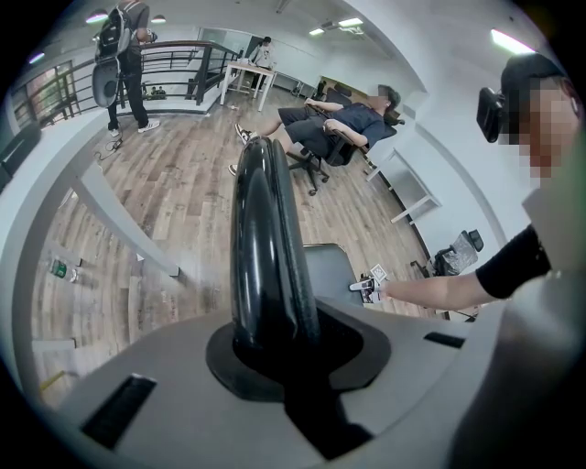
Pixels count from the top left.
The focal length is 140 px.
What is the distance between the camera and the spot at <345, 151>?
1.099 m
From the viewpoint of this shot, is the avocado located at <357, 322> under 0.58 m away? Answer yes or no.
This photo doesn't show any avocado.
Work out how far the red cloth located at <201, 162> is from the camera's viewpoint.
I can't tell, because I don't see any red cloth.
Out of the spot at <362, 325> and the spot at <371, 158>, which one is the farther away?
the spot at <371, 158>
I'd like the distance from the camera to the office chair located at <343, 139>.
0.890 m
